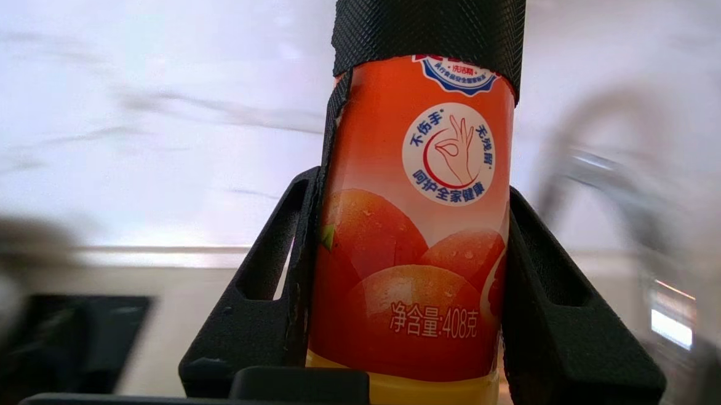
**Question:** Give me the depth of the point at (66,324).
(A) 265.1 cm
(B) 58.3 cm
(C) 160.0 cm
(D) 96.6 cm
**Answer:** B

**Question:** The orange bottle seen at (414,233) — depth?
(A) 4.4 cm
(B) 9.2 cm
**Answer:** B

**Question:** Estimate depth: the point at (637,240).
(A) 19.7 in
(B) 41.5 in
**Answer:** A

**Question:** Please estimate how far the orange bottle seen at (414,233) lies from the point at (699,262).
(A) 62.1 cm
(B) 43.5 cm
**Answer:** A

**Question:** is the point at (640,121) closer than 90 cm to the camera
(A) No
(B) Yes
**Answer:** B

